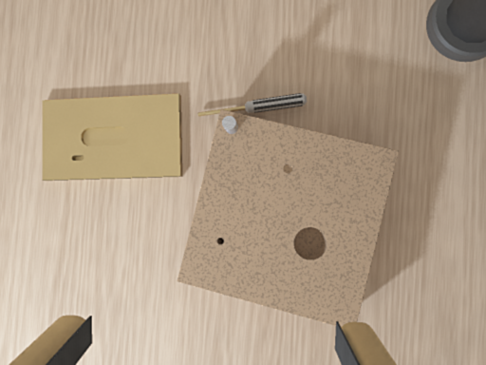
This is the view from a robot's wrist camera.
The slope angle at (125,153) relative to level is 0 deg.
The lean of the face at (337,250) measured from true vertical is 90 deg.
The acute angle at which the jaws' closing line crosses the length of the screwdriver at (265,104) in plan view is 8 deg.
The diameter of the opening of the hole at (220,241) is 0.3 in.
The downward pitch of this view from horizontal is 85 deg.
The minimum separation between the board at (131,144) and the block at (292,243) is 1.4 in.
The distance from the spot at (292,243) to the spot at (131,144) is 8.9 in.
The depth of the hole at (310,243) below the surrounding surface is 0.9 in.
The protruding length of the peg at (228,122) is 1.0 in.
